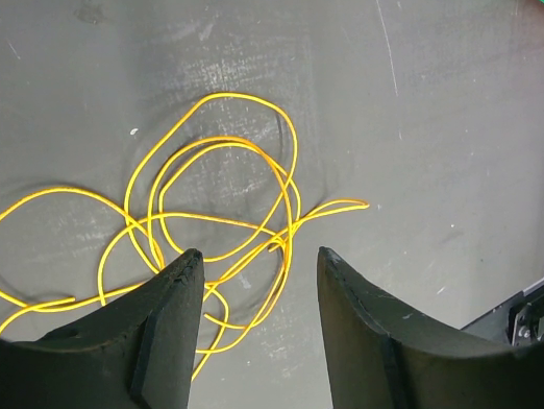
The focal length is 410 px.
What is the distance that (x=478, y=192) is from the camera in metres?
0.361

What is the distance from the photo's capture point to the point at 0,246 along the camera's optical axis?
18.7cm

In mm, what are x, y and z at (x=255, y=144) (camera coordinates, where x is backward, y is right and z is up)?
(-237, -10, 35)

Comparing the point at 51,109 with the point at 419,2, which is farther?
the point at 419,2

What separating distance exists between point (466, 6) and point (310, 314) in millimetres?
243

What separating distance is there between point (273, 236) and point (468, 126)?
186 mm

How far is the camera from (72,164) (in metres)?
0.191

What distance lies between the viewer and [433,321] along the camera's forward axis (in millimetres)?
83

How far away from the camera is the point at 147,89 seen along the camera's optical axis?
0.647 ft

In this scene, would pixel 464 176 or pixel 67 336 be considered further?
pixel 464 176

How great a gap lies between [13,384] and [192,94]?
0.606 feet

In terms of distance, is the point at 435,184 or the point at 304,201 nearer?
the point at 304,201

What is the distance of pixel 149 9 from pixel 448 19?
0.660 feet

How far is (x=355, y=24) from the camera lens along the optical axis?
0.798ft

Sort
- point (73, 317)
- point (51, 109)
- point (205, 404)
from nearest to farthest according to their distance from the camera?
1. point (51, 109)
2. point (73, 317)
3. point (205, 404)

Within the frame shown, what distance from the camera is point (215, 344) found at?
27.1cm

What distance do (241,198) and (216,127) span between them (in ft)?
0.151

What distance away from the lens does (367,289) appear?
10.2 cm

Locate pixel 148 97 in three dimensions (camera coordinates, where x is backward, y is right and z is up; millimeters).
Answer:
(-199, -61, 53)

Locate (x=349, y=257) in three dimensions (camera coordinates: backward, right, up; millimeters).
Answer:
(-308, 58, -40)

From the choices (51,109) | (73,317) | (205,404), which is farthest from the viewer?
(205,404)

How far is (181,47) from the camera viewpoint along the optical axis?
0.651 feet
